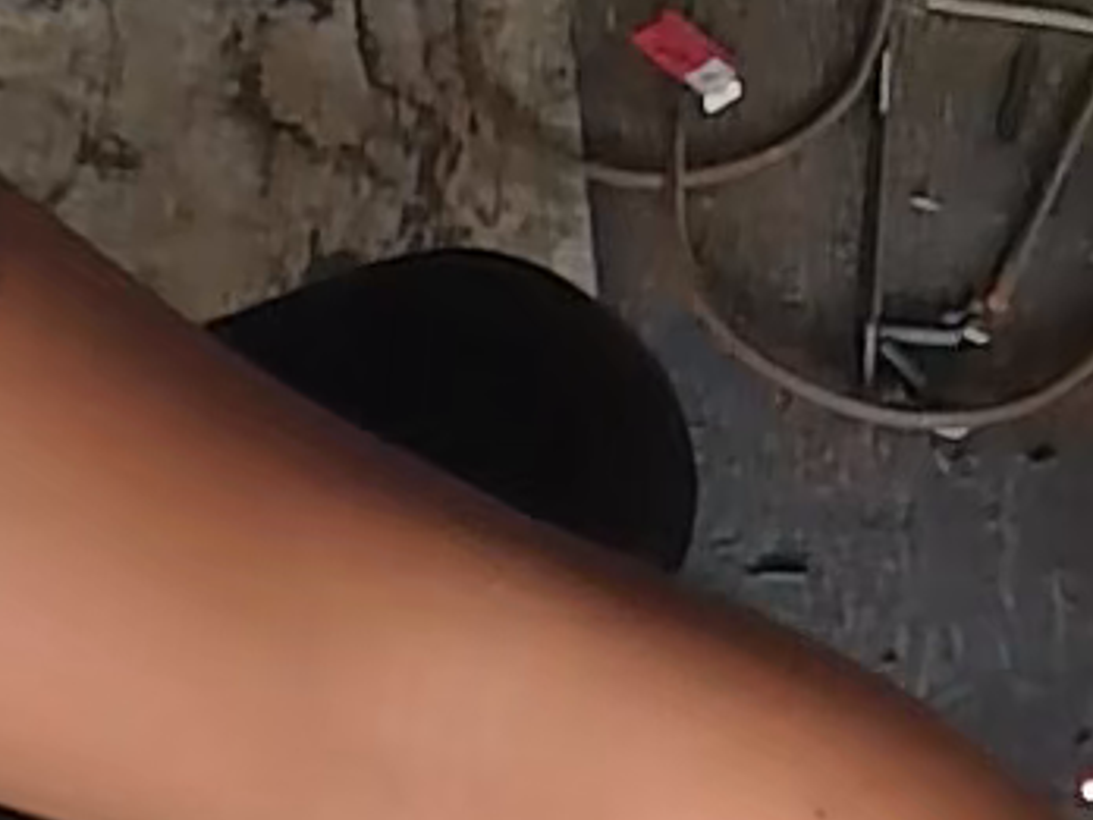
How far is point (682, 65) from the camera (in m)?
1.114
